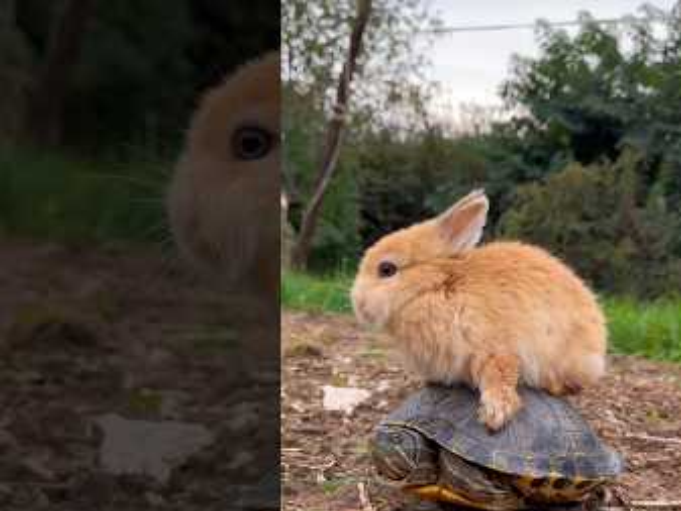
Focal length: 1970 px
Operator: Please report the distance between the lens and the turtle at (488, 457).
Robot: 1.40m
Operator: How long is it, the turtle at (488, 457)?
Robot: 0.18m
